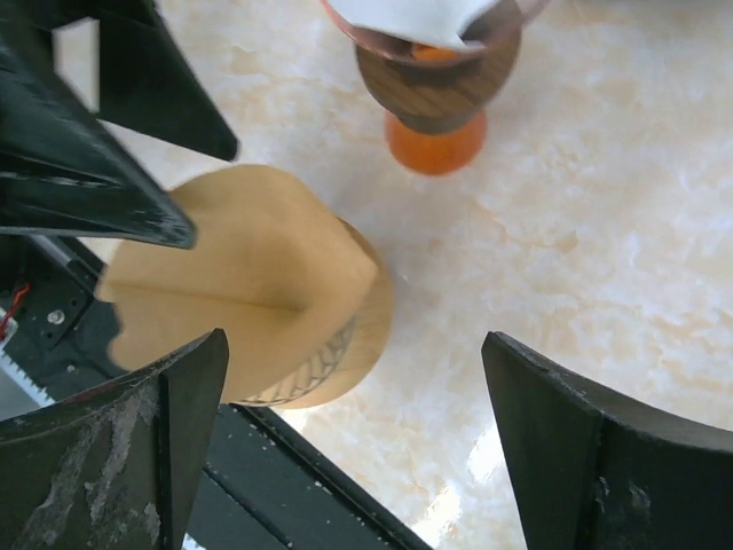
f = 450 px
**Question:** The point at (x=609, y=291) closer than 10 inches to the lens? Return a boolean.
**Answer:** False

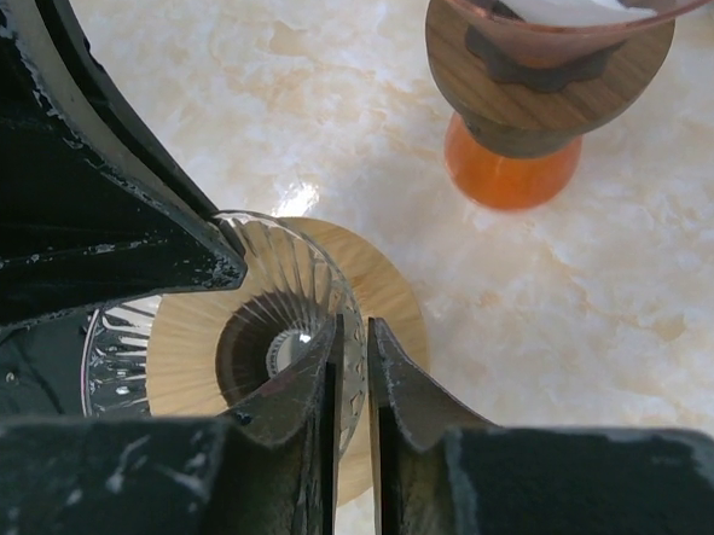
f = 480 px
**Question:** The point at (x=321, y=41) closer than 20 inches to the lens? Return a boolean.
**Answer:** True

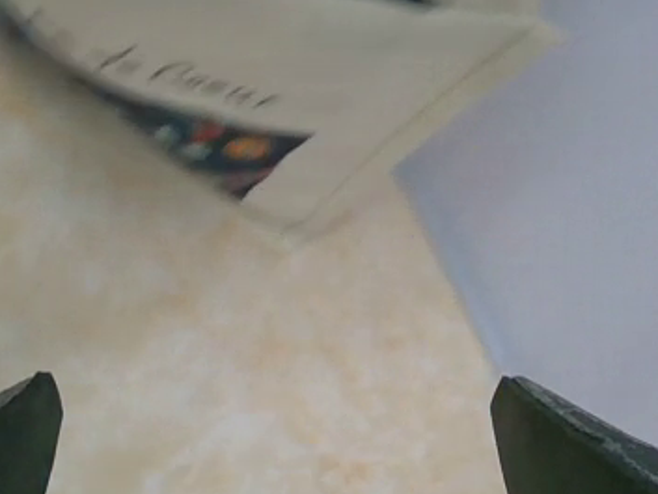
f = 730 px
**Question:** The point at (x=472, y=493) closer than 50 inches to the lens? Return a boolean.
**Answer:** True

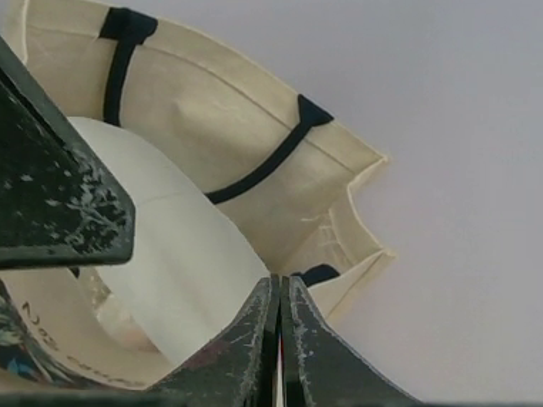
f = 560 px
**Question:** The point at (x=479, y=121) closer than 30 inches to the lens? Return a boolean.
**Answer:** True

